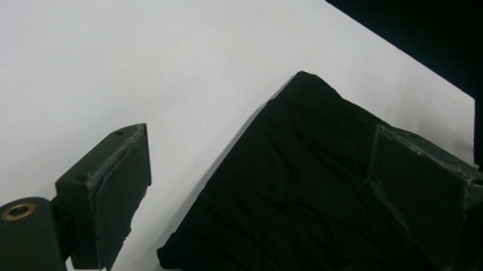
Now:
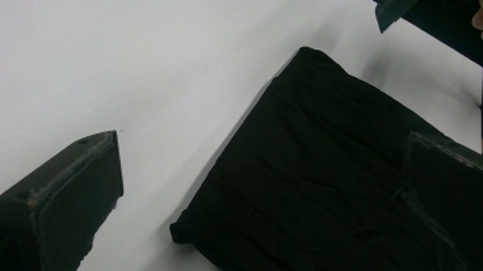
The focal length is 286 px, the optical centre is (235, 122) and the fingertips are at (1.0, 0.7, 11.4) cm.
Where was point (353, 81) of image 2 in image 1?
[345, 104]
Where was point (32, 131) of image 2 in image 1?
[25, 146]
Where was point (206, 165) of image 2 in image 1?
[196, 187]
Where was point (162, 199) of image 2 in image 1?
[150, 221]
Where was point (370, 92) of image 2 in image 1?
[361, 115]
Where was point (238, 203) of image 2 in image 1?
[227, 227]
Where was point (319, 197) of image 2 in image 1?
[306, 222]
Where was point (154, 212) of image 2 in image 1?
[142, 235]
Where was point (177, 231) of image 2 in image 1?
[165, 255]
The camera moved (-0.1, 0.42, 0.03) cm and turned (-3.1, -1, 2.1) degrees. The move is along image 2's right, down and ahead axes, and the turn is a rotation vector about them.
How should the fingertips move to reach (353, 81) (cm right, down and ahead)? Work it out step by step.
In image 1: (345, 104)
Lens distortion: small
Without the rotation = (345, 104) rotated by (3.1, 1, -2.1) degrees = (350, 84)
Disparity in x = 350 − 353 = -3 px, too small to triangulate
Depth by eye ≈ 25.9 cm
Right of the camera = (x − centre x) × depth / focal length = (353 − 235) × 25.9 / 286 = 10.7 cm
Down from the camera = (y − centre y) × depth / focal length = (81 − 122) × 25.9 / 286 = -3.7 cm
From the fingertips = (right, down, depth) − fingertips = (10.7, -3.7, 25.9) − (1.0, 0.7, 11.4) = (9.7, -4.4, 14.5) cm
Would the fingertips close on that exact spot? no
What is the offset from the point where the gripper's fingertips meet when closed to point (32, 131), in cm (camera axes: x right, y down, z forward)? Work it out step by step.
In image 1: (25, 146)
Lens distortion: small
Without the rotation = (25, 146) rotated by (3.1, 1, -2.1) degrees = (34, 138)
Disparity in y = 138 − 131 = 7 px, too small to triangulate
Depth by eye ≈ 15.6 cm
Right of the camera = (x − centre x) × depth / focal length = (32 − 235) × 15.6 / 286 = -11.1 cm
Down from the camera = (y − centre y) × depth / focal length = (131 − 122) × 15.6 / 286 = 0.5 cm
From the fingertips = (right, down, depth) − fingertips = (-11.1, 0.5, 15.6) − (1.0, 0.7, 11.4) = (-12.1, -0.2, 4.2) cm
Would the fingertips close on that exact spot? no
